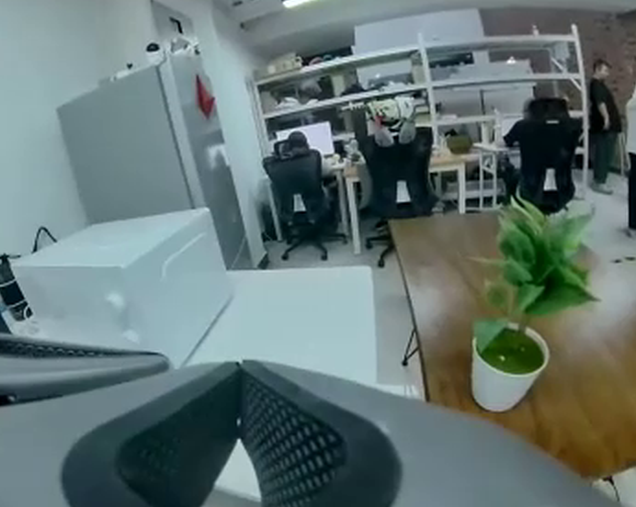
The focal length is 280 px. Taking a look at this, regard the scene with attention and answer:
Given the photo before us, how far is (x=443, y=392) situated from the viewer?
433 mm

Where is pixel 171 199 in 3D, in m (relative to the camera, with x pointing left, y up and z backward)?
(0.504, 0.186, -0.860)

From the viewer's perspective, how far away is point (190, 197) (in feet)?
2.852

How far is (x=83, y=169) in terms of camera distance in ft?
2.548

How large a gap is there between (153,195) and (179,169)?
0.145m

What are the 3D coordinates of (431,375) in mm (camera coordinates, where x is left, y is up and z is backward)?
(-197, -206, -467)

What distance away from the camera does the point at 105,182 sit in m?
0.809

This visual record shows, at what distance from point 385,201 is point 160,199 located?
1648 millimetres

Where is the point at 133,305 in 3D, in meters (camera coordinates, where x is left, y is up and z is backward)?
(0.290, -0.093, -0.380)

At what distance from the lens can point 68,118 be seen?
0.684m

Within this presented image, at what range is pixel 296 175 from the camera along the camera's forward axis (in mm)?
2274

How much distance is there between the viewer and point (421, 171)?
198.0 cm

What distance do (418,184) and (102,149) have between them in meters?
1.972

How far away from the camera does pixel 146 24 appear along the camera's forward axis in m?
0.970

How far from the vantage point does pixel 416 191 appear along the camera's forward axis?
203.9 centimetres
